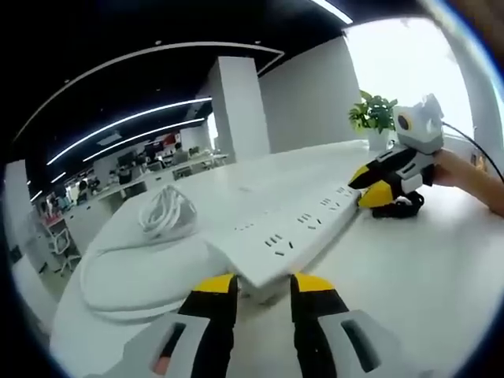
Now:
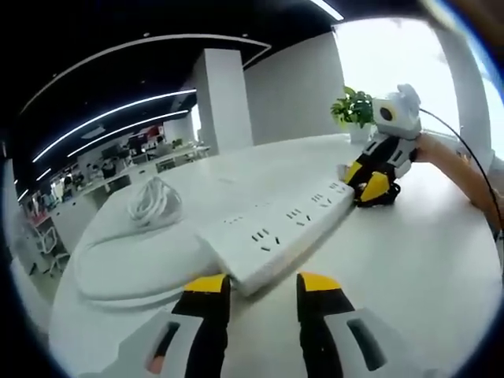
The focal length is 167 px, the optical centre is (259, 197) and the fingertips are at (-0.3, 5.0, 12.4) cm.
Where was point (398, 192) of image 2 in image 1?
[421, 203]
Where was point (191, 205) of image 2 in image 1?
[206, 216]
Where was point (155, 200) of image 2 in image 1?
[168, 210]
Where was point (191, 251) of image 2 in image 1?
[202, 260]
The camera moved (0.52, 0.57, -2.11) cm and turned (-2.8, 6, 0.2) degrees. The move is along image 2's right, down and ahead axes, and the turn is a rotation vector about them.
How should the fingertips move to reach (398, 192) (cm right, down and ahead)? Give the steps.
In image 1: (421, 203)
Lens distortion: too large to triangulate
Estimated depth: about 19.2 cm
Right of the camera: about 21.4 cm
Down from the camera: about -0.8 cm
Offset = (right, down, depth) - fingertips = (21.4, -0.8, 19.2) - (-0.3, 5.0, 12.4) = (21.7, -5.8, 6.8) cm
Between the fingers? no
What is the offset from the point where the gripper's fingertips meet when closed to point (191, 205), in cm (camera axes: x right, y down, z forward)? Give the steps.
In image 1: (206, 216)
Lens distortion: small
With the camera's turn undone = (206, 216) rotated by (2.8, -6, -0.2) degrees = (186, 209)
Parallax in x = 186 - 191 = -5 px, too small to triangulate
Estimated depth: about 29.2 cm
Right of the camera: about -12.6 cm
Down from the camera: about 1.6 cm
Offset = (right, down, depth) - fingertips = (-12.6, 1.6, 29.2) - (-0.3, 5.0, 12.4) = (-12.3, -3.4, 16.8) cm
Between the fingers? no
